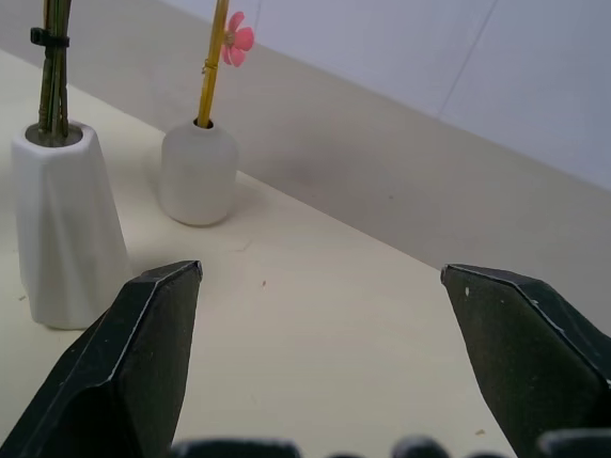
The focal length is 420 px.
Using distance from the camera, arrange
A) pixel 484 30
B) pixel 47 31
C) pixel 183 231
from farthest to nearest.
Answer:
pixel 484 30, pixel 183 231, pixel 47 31

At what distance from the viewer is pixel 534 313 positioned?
0.230 ft

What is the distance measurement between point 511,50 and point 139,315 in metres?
0.736

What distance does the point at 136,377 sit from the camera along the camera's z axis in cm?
6.1

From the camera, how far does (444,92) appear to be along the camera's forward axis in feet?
2.368

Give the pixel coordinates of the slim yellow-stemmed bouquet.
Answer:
(213, 56)

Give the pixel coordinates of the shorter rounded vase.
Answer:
(199,173)

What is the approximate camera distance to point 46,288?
0.274 meters

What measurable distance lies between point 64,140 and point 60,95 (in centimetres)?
2.9

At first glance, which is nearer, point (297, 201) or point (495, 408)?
point (495, 408)

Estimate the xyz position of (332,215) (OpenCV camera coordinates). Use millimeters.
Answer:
(31, -16, 487)

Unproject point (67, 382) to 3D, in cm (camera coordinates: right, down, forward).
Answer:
(-3.3, 2.1, 5.7)

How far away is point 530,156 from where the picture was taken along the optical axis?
715 millimetres

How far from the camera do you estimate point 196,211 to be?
1.323 feet

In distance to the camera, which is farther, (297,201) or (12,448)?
(297,201)

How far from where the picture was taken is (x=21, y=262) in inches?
10.62

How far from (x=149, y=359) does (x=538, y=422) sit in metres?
0.064

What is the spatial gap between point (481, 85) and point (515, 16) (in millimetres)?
106

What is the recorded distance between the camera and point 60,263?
0.264 m
